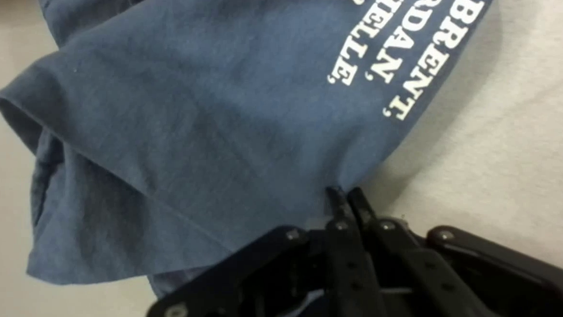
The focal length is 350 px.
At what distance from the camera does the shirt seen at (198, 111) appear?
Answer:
It's about 7 in away.
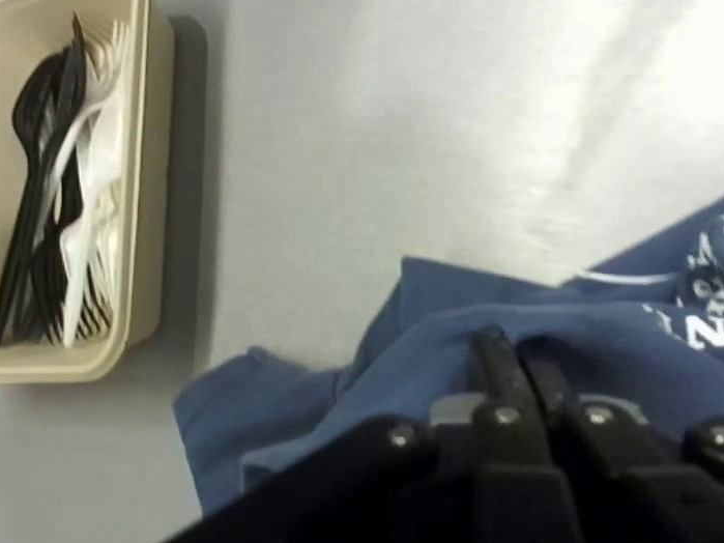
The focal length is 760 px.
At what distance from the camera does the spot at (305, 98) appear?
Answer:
It's about 15 in away.
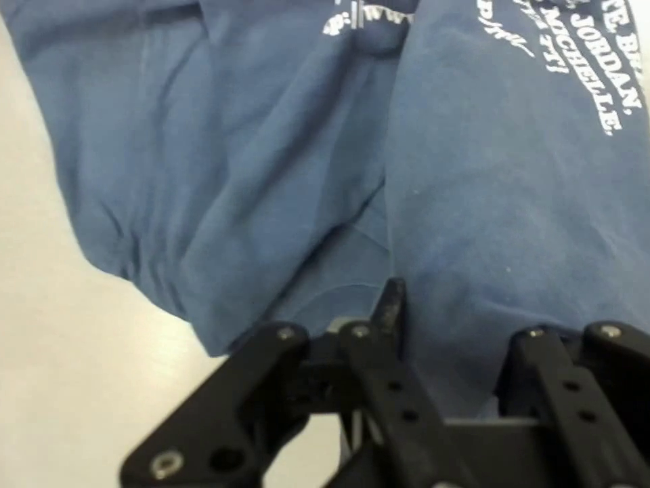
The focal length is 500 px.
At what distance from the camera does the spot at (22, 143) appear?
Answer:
It's about 14 in away.
